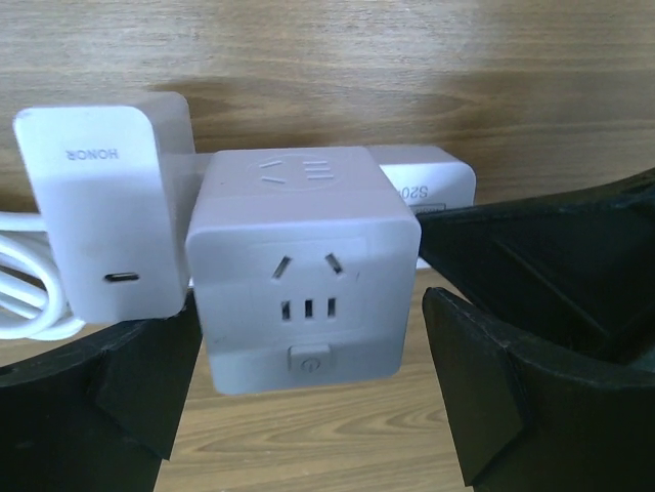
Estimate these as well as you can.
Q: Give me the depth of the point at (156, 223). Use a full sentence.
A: The point at (156, 223) lies at roughly 10.2 centimetres from the camera.
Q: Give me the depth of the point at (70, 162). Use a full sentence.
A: The point at (70, 162) lies at roughly 9.2 centimetres from the camera.
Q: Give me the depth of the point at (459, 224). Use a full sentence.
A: The point at (459, 224) lies at roughly 15.3 centimetres from the camera.
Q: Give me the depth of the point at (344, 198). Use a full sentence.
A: The point at (344, 198) lies at roughly 11.3 centimetres from the camera.
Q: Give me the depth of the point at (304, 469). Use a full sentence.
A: The point at (304, 469) lies at roughly 28.4 centimetres from the camera.
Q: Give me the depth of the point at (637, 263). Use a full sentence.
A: The point at (637, 263) lies at roughly 12.1 centimetres from the camera.
